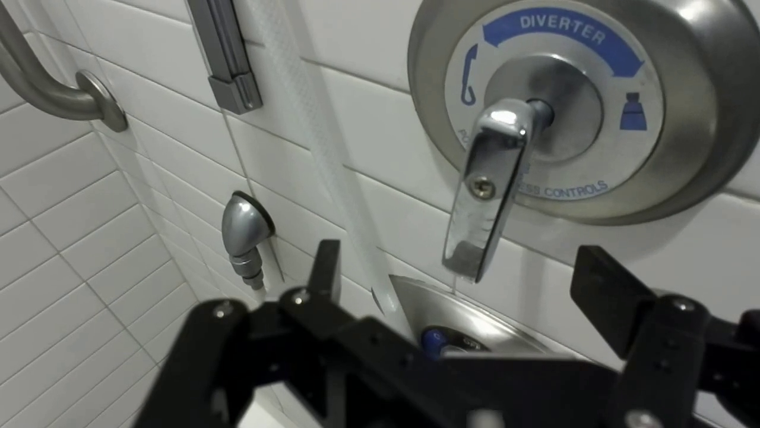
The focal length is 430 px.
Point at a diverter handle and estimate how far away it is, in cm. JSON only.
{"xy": [478, 208], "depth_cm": 15.6}
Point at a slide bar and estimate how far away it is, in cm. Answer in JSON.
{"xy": [222, 53], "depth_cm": 29.1}
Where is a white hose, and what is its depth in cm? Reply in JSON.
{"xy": [351, 196], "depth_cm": 31.9}
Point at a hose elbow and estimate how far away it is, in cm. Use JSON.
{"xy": [244, 228], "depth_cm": 45.7}
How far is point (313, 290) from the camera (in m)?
0.119
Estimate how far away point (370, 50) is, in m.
0.232
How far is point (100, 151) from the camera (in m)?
0.663
